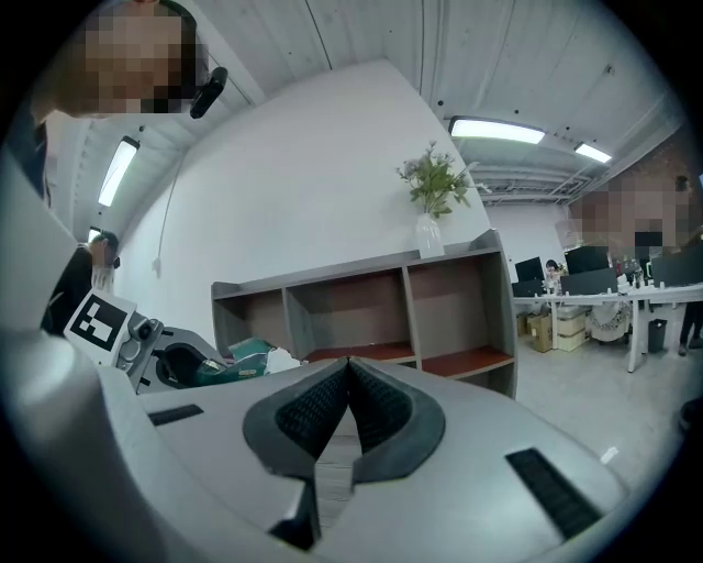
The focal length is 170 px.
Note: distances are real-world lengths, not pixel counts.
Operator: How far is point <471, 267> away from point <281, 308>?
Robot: ~64.6 centimetres
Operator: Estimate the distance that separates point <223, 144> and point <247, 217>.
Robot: ~87.9 centimetres
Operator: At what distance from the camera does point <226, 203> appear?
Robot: ~70.0 centimetres
